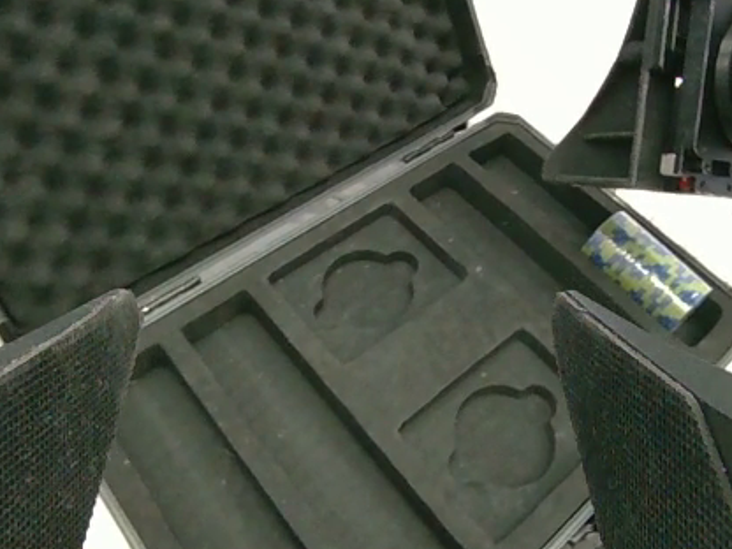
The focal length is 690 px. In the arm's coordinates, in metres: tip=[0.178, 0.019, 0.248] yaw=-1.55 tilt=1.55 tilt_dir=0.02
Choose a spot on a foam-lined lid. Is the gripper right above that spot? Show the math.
Foam-lined lid: at (125, 50)
Spot straight below the gripper: (315, 532)
Offset right in the picture ≈ -0.111 m
Offset up in the picture ≈ 0.207 m
Picture right, in the arm's axes = (cos(yaw), sin(yaw)) = (cos(-1.55), sin(-1.55)) = (0.021, -1.000)
Picture up, in the arm's axes = (-sin(yaw), cos(yaw)) = (1.000, 0.021)
Move = offset right × picture right + offset up × picture up = -0.111 × (0.021, -1.000) + 0.207 × (1.000, 0.021) = (0.205, 0.115) m
Target = tip + move = (0.178, 0.019) + (0.205, 0.115) = (0.383, 0.134) m
Distance to move = √(0.205² + 0.115²) = 0.235 m
Lined up (within 0.02 m)? 0.235 ≥ 0.02, so no
